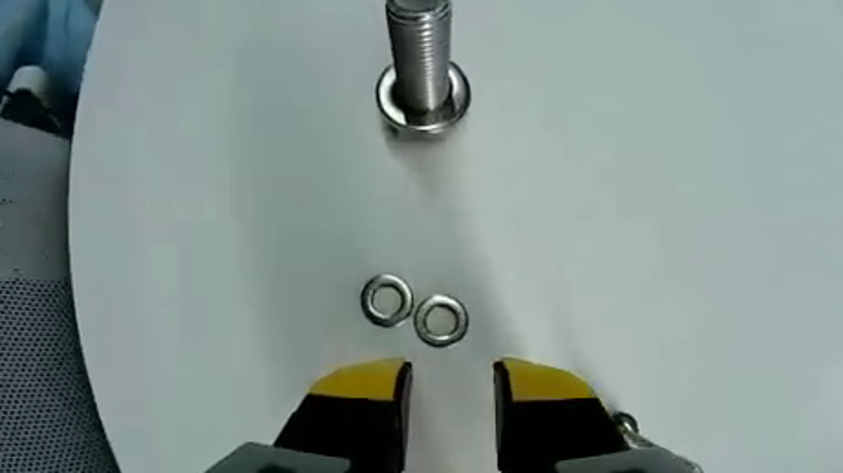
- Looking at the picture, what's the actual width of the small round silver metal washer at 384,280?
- About 1.9 centimetres across.
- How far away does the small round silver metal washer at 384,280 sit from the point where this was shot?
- Depth: 13.8 centimetres.
